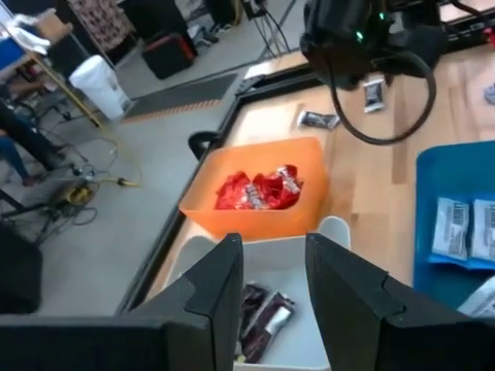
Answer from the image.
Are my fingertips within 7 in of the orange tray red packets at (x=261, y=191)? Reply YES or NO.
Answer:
NO.
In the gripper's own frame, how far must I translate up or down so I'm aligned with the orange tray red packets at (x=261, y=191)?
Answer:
Down: 4.2 in.
